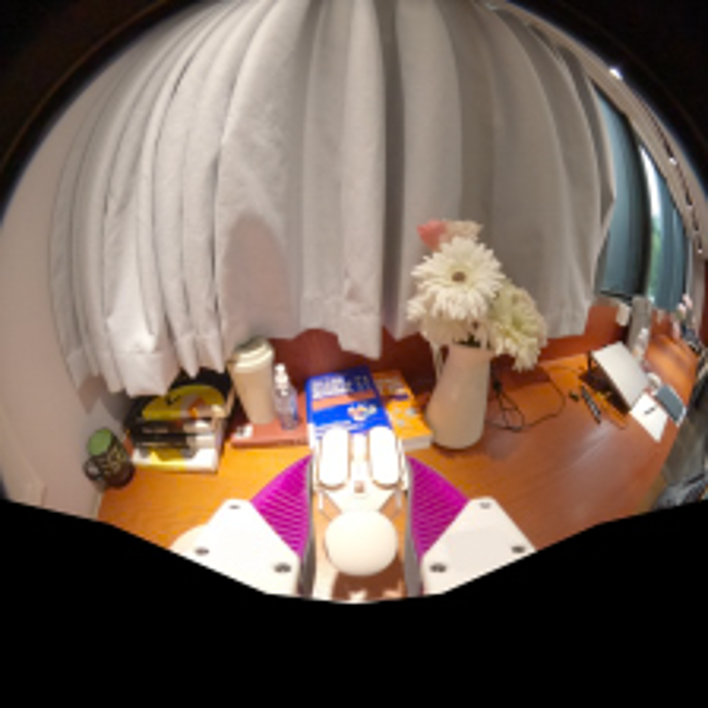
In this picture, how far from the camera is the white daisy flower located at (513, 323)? Approximately 13.3 in.
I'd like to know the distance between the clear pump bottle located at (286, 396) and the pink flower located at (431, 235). Approximately 13.9 in.
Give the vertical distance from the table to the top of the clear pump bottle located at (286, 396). Approximately 6.1 in.
